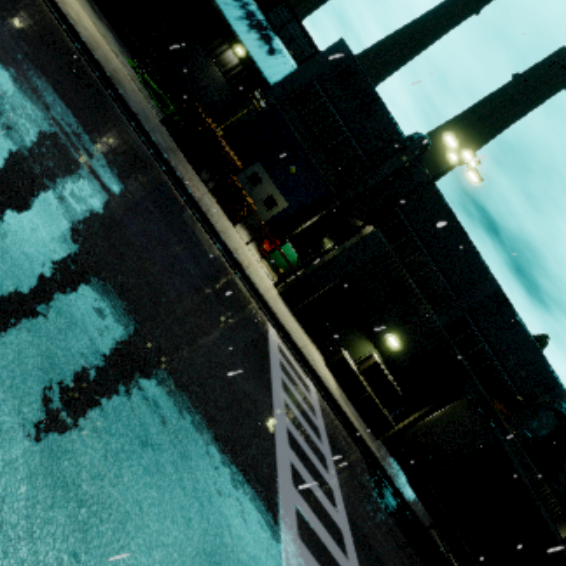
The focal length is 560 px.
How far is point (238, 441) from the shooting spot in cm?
937

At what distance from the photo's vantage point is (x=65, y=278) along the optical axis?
23.0ft

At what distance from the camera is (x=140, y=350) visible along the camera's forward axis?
310 inches

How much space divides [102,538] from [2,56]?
8684 millimetres

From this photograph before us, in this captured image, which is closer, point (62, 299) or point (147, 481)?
point (147, 481)

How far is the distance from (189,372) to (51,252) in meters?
3.08

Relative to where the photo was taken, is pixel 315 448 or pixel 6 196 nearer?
pixel 6 196

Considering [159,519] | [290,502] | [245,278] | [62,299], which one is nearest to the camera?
[159,519]

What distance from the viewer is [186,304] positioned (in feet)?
36.8

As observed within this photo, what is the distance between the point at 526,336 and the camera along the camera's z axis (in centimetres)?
3359

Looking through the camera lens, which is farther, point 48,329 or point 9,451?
point 48,329

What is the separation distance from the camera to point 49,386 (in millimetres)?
5432

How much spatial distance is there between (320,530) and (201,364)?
3.71m

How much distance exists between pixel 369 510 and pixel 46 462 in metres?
12.5

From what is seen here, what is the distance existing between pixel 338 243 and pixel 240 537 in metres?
17.3

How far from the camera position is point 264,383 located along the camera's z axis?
13.4 meters

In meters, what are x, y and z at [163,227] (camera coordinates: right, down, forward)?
(-2.86, -1.38, 13.31)

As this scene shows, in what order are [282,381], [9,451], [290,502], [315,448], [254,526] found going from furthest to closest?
[282,381] > [315,448] > [290,502] > [254,526] > [9,451]

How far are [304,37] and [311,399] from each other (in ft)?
98.5

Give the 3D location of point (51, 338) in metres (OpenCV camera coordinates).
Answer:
(-2.40, 0.53, 5.94)

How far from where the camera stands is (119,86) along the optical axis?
18.4 meters

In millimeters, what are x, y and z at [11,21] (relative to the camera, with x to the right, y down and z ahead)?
(-5977, -5769, 11760)

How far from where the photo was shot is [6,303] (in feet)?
18.2
